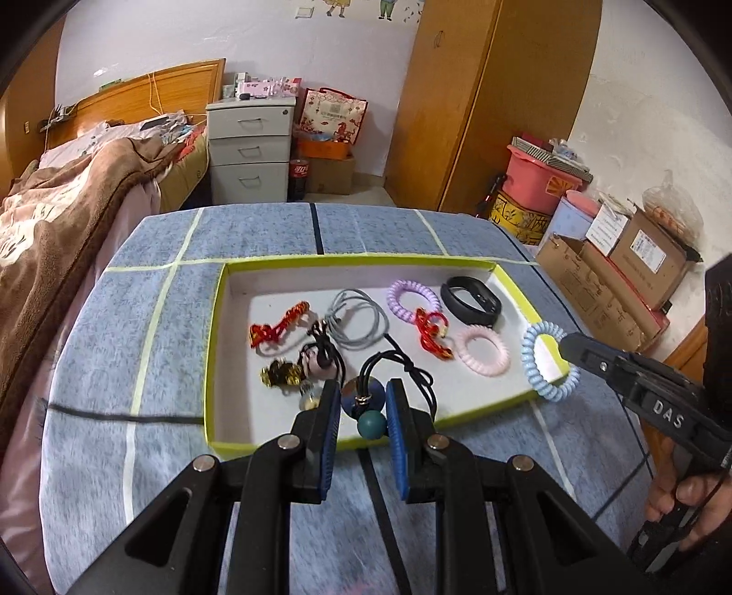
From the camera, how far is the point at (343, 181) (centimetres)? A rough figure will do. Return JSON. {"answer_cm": 150}
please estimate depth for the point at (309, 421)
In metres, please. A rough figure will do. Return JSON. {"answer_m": 0.09}
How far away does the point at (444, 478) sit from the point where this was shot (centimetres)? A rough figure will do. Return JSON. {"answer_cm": 6}
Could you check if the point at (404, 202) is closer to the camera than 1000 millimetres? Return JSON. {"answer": false}
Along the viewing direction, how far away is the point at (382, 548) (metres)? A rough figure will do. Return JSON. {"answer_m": 0.12}
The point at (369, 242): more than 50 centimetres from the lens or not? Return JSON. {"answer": false}
